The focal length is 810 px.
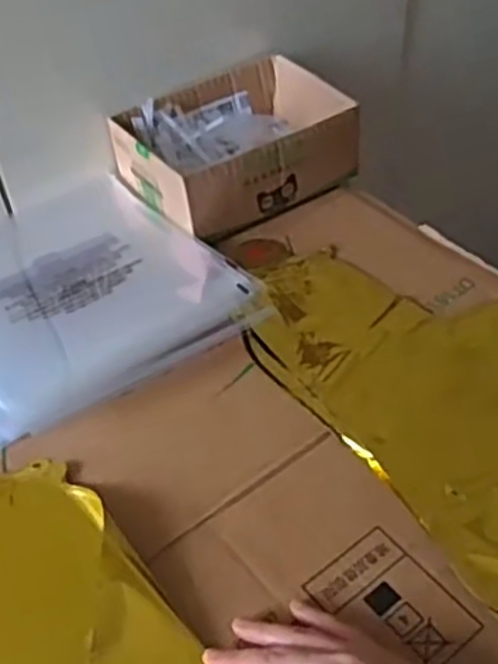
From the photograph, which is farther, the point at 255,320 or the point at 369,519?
the point at 255,320

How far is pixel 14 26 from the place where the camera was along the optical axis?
0.707 m

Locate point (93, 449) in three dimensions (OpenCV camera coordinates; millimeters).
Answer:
(-107, 83, 566)

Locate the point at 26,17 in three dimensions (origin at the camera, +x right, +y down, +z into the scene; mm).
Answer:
(-180, -253, 711)

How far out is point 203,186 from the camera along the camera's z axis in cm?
68.2

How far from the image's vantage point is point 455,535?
19.66 inches

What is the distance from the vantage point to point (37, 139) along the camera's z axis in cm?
74.8

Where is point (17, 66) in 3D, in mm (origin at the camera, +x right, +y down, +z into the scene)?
(-190, -217, 719)

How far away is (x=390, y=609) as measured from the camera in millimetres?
470

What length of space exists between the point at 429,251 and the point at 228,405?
236 mm

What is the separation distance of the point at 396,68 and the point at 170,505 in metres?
0.591

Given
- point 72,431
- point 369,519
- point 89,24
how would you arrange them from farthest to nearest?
point 89,24
point 72,431
point 369,519

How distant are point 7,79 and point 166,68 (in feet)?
0.498

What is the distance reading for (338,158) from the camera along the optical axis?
74.1cm

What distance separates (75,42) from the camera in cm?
74.5

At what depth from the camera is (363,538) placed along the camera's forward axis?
0.502 metres

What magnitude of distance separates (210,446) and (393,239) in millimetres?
263

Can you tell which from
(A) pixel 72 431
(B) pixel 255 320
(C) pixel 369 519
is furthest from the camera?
(B) pixel 255 320

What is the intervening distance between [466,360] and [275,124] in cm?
33.5

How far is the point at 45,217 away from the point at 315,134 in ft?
0.835

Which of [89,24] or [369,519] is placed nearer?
[369,519]

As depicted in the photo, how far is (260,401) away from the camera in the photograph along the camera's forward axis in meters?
0.584

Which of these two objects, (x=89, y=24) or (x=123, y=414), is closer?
(x=123, y=414)
